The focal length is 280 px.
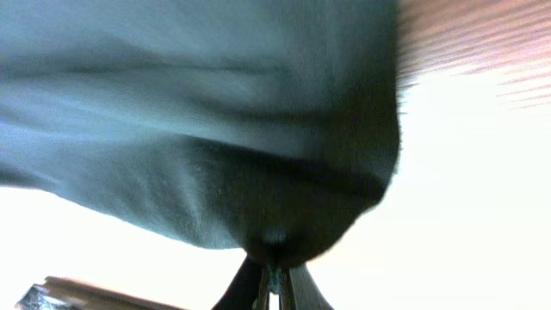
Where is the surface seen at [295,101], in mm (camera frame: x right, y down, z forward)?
(8, -18, 95)

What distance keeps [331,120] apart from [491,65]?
45 mm

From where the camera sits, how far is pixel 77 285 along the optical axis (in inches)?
16.98

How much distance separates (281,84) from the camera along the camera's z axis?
0.303 ft

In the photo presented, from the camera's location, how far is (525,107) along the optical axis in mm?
75

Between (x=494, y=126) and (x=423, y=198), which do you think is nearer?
(x=494, y=126)

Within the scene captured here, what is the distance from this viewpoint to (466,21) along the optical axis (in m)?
0.07

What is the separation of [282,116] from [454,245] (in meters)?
0.09

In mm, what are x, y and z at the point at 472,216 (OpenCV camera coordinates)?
(75, 24, 104)

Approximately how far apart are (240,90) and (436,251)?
0.355 ft

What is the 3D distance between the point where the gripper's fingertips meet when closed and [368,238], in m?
0.06

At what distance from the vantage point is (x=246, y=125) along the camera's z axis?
0.11 metres

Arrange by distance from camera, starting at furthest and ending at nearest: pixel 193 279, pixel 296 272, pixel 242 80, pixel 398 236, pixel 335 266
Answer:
pixel 193 279 → pixel 335 266 → pixel 398 236 → pixel 242 80 → pixel 296 272

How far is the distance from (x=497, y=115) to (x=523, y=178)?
0.088 feet

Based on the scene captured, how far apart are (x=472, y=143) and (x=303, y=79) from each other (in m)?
0.06

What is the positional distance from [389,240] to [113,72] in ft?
0.46

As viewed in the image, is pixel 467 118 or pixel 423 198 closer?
pixel 467 118

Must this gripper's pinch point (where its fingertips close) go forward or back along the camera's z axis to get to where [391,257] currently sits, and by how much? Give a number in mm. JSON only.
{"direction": "forward", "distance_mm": 40}

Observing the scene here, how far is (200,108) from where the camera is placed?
10.9 centimetres

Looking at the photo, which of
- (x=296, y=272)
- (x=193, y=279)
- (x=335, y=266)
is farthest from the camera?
(x=193, y=279)

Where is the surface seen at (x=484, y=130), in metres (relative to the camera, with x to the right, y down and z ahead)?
(0.063, -0.007, 0.083)

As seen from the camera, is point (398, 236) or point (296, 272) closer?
point (296, 272)

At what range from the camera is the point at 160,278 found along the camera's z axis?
275mm

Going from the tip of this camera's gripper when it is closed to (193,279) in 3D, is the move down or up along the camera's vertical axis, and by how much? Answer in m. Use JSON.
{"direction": "down", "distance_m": 0.077}

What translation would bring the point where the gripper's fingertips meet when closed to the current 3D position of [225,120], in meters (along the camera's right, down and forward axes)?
(-0.018, -0.048, 0.015)

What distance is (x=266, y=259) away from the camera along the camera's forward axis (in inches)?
3.04

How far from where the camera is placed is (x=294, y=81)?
0.09m
